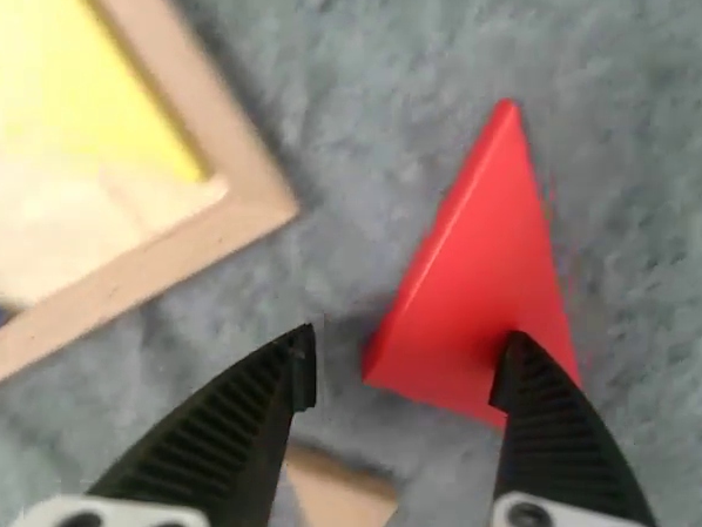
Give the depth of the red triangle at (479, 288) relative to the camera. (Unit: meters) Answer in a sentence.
Along the camera's viewing axis, the red triangle at (479, 288) is 0.123 m out.
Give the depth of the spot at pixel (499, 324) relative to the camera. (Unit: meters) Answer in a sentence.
Along the camera's viewing axis, the spot at pixel (499, 324) is 0.127 m out.
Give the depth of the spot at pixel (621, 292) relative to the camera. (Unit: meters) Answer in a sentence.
Along the camera's viewing axis, the spot at pixel (621, 292) is 0.127 m out.
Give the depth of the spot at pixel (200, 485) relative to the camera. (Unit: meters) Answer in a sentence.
Along the camera's viewing axis, the spot at pixel (200, 485) is 0.082 m out.
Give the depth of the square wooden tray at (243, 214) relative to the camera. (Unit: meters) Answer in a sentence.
Along the camera's viewing axis, the square wooden tray at (243, 214) is 0.112 m out.
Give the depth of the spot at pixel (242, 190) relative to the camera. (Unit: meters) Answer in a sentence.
Along the camera's viewing axis, the spot at pixel (242, 190) is 0.111 m out.
